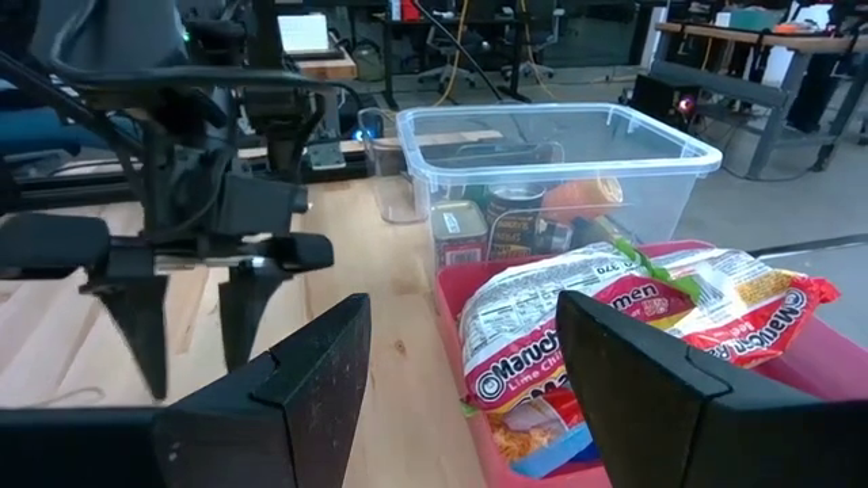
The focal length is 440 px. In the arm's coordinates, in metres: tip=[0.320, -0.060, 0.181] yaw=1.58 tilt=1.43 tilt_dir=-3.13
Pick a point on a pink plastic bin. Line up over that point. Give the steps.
Pink plastic bin: at (833, 380)
Where the gripper would land: below the picture
Offset right in the picture ≈ 0.269 m
Offset up in the picture ≈ 0.141 m
Picture right, in the arm's axes = (cos(yaw), sin(yaw)) = (cos(1.58), sin(1.58)) = (-0.009, 1.000)
Picture up, in the arm's axes = (-sin(yaw), cos(yaw)) = (-1.000, -0.009)
Move = offset right × picture right + offset up × picture up = 0.269 × (-0.009, 1.000) + 0.141 × (-1.000, -0.009) = (-0.143, 0.268) m
Target = tip + move = (0.320, -0.060) + (-0.143, 0.268) = (0.177, 0.208) m
Distance to move = √((-0.143)² + 0.268²) = 0.304 m
Lined up to begin with (within 0.02 m)? 0.304 ≥ 0.02, so no
